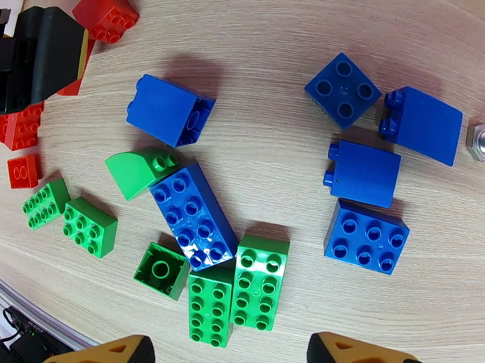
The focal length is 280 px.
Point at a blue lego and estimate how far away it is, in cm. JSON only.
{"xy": [421, 123], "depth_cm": 10.9}
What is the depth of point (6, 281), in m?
0.35
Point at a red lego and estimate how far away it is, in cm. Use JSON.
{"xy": [23, 169], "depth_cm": 22.0}
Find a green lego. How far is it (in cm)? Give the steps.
Pixel: (261, 258)
Endpoints: (235, 278), (280, 287)
Size in the image = √((280 − 235)² + (287 − 278)²) = 46 px
Actual size ≈ 3.0 cm
Distance = focal length × actual size / size in the image = 280 × 3.0 / 46 = 18.3 cm
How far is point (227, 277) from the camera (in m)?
0.19
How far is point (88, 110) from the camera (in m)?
0.20
